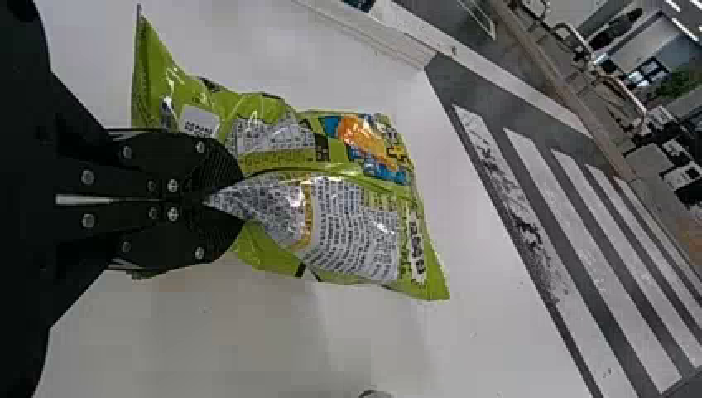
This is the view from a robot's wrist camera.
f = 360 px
Input: depth of pixel 593,223
Answer in a sentence.
Output: The range from the camera to pixel 593,223 is 334.3 centimeters.
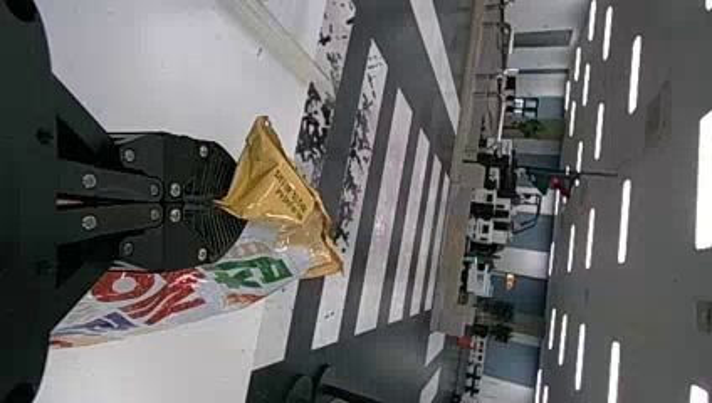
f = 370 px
Input: depth of pixel 365,131
Answer in a sentence.
Output: The range from the camera to pixel 365,131 is 280.5 centimeters.
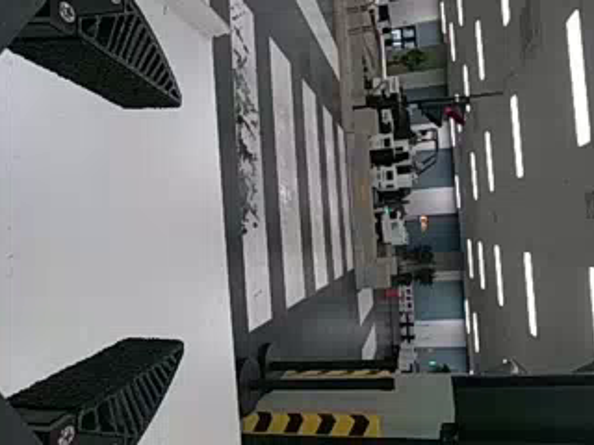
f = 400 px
Input: depth of pixel 522,138
Answer in a sentence.
Output: The range from the camera to pixel 522,138 is 566.2 centimeters.
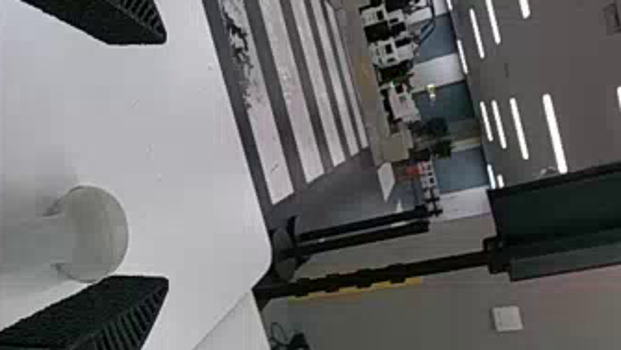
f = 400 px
Input: depth of pixel 334,208
Answer in a sentence.
Output: The range from the camera to pixel 334,208 is 382.2 centimeters.
